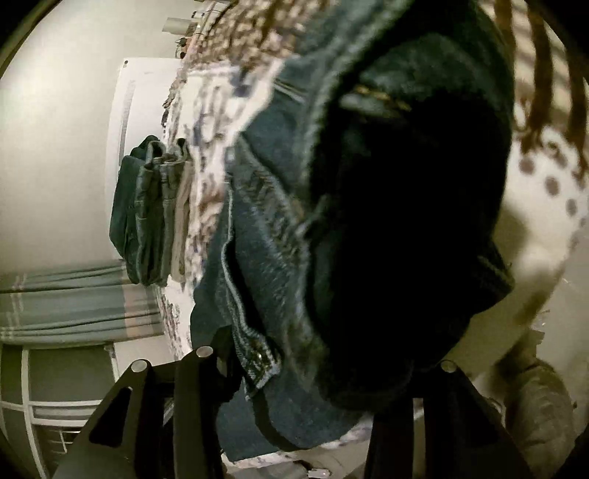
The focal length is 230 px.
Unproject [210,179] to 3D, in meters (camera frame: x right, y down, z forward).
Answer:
(-0.129, -0.109, 0.325)

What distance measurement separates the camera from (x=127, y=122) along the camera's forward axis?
148.9cm

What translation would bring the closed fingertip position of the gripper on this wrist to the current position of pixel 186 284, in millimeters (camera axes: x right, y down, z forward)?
(-297, 58, 440)

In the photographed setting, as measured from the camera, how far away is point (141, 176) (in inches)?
15.84

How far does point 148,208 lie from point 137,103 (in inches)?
78.55

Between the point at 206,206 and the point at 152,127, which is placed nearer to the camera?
the point at 206,206

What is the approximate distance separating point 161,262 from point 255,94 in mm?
509

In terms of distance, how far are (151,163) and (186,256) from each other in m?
0.241

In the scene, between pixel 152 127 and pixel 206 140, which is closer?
pixel 206 140

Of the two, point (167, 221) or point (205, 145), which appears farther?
point (167, 221)

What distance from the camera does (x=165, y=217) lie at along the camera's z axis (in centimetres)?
47.2

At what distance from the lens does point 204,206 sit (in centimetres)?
36.1

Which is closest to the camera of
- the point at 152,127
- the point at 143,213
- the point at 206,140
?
the point at 206,140

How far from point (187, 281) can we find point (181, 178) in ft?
0.875

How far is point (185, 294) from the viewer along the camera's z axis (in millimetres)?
595

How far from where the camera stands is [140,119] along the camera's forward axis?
1546 millimetres

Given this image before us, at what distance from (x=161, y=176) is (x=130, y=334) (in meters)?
1.951

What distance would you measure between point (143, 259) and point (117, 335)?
68.89 inches

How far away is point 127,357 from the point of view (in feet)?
4.599

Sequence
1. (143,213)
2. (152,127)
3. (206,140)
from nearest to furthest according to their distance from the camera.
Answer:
(206,140) < (143,213) < (152,127)

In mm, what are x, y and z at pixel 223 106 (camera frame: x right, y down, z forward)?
(-97, -199, 258)

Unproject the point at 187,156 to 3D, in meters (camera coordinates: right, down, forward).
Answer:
(-0.231, -0.204, 0.424)

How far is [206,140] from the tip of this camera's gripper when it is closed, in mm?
324

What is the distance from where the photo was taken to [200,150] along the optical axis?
35.7 centimetres

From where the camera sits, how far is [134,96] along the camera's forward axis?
4.464 feet
